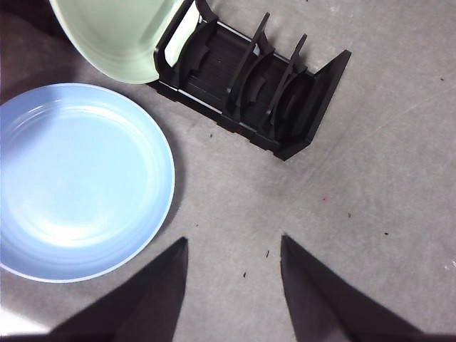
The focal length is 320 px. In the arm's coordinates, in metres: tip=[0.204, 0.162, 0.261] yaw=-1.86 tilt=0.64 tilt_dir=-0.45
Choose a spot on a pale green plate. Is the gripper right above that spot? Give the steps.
Pale green plate: pixel (116, 33)
Going straight down, the gripper lands at: (205, 253)
Error right in the picture ≈ -0.101 m
Error up in the picture ≈ 0.210 m
Picture right, in the arm's axes = (cos(yaw), sin(yaw)) = (cos(-1.86), sin(-1.86)) = (-0.285, -0.958)
Picture up, in the arm's axes = (-sin(yaw), cos(yaw)) = (0.958, -0.285)
Move = error right × picture right + error up × picture up = -0.101 × (-0.285, -0.958) + 0.210 × (0.958, -0.285) = (0.230, 0.037) m
Goal = tip + move = (0.204, 0.162) + (0.230, 0.037) = (0.434, 0.199) m
Distance to move = √(0.230² + 0.037²) = 0.233 m
Lined up (within 0.02 m)? 0.233 ≥ 0.02, so no
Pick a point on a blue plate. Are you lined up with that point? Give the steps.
Blue plate: pixel (87, 167)
Going straight down, the gripper lands at: (205, 253)
Error right in the picture ≈ -0.130 m
Error up in the picture ≈ 0.086 m
Picture right, in the arm's axes = (cos(yaw), sin(yaw)) = (cos(-1.86), sin(-1.86)) = (-0.285, -0.958)
Picture up, in the arm's axes = (-sin(yaw), cos(yaw)) = (0.958, -0.285)
Move = error right × picture right + error up × picture up = -0.130 × (-0.285, -0.958) + 0.086 × (0.958, -0.285) = (0.119, 0.100) m
Goal = tip + move = (0.204, 0.162) + (0.119, 0.100) = (0.323, 0.262) m
Distance to move = √(0.119² + 0.100²) = 0.155 m
Lined up (within 0.02 m)? 0.155 ≥ 0.02, so no
